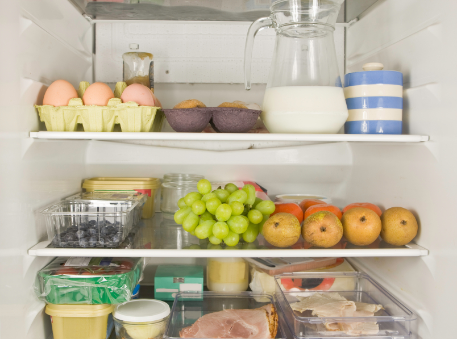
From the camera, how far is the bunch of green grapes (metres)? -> 0.623 meters
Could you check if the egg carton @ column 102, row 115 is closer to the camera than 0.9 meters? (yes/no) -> yes
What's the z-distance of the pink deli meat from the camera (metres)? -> 0.656 meters
